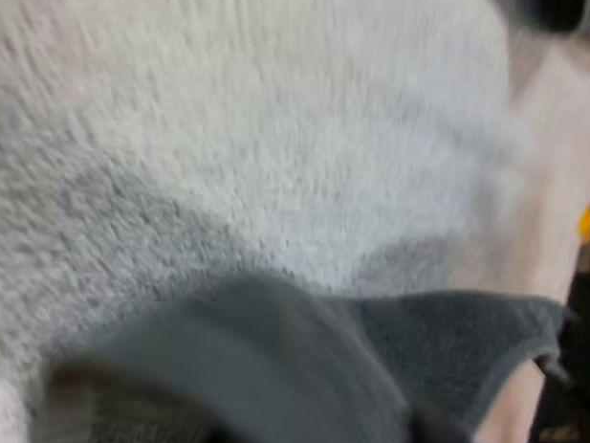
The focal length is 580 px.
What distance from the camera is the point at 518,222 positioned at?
315 mm

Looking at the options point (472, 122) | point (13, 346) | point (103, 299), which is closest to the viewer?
point (103, 299)

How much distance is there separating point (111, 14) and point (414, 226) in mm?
112

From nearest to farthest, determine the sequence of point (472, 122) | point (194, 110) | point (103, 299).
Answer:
point (103, 299)
point (194, 110)
point (472, 122)

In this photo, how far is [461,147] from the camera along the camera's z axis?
0.270 meters

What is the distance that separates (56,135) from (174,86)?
1.21 inches

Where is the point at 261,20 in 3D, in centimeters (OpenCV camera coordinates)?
(-0.9, -5.2, 15.3)

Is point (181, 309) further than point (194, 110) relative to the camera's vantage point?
No

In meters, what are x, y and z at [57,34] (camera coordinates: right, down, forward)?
(-0.045, -0.036, 0.114)

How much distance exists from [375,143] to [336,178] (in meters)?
0.025

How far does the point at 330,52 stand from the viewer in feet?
0.588

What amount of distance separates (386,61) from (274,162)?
6.1 centimetres

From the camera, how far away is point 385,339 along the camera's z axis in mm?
187

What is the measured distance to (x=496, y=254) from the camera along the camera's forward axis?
296 millimetres

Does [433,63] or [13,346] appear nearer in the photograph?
[13,346]

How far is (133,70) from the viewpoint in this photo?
12.9 cm

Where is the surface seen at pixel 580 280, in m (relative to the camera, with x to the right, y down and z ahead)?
(0.298, 0.062, 0.605)

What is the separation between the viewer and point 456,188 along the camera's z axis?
0.209 m

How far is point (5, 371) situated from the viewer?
0.404 feet

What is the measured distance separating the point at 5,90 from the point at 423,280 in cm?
14.9

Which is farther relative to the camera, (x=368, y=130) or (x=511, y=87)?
(x=511, y=87)

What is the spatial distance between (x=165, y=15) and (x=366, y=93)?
0.088 meters

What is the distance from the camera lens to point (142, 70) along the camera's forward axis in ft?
0.429
